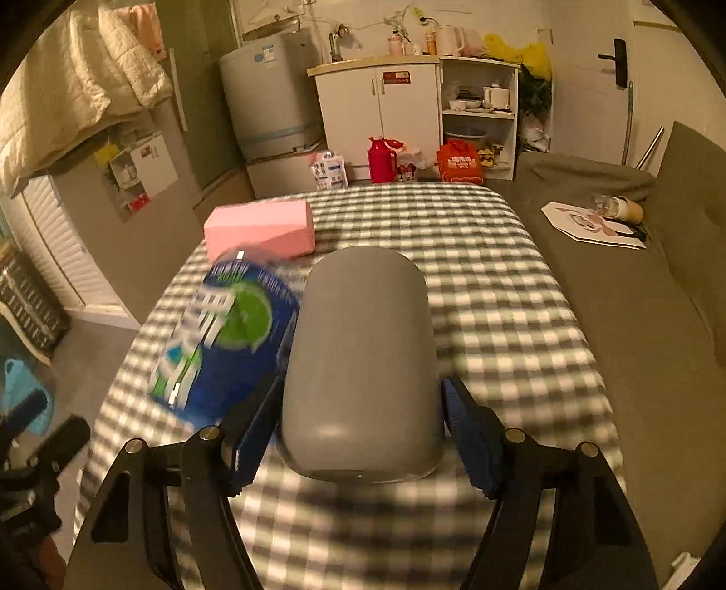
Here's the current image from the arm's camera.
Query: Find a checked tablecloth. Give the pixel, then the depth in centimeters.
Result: [477, 282], 20.9 cm
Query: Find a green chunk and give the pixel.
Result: not in the image
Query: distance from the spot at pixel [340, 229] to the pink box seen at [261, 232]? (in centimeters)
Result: 9.3 cm
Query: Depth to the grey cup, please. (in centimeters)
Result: 9.6 cm
